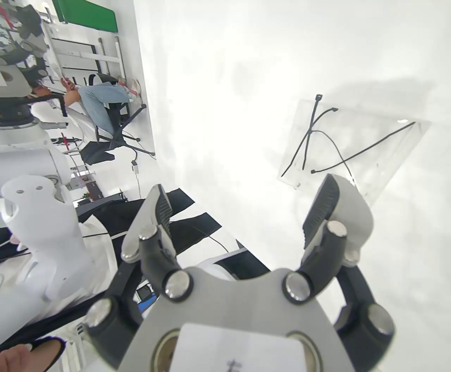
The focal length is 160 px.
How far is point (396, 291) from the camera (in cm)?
17.7
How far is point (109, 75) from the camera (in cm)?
231.7
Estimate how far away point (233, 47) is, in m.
0.223
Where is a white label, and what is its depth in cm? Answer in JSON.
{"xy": [204, 348], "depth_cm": 4.2}
